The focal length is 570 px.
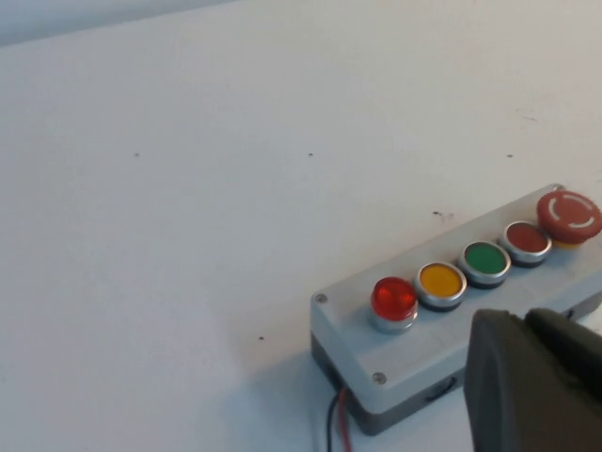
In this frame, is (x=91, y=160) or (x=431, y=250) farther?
(x=91, y=160)

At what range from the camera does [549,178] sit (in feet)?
1.65

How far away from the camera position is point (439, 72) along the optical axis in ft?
2.02

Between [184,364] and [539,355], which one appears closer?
[539,355]

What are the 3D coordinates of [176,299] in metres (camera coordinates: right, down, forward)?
(-0.100, 0.054, 0.450)

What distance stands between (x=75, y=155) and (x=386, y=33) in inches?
14.65

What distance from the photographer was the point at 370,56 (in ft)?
2.11

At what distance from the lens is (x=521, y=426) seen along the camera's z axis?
2.95 inches

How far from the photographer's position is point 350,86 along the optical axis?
2.008ft

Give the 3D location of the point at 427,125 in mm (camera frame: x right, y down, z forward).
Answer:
(121, -104, 561)

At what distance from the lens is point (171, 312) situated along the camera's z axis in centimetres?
44.2

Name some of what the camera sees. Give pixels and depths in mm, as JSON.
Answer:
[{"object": "grey box", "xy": [414, 362], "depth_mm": 320}]

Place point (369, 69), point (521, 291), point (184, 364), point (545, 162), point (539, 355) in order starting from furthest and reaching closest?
point (369, 69)
point (545, 162)
point (184, 364)
point (521, 291)
point (539, 355)

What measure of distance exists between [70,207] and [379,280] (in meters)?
0.33

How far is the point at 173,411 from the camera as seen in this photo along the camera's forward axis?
38.9cm

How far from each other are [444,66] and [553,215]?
1.031ft

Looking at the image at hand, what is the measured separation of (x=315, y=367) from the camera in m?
0.40

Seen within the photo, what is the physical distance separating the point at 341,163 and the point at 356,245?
101 millimetres
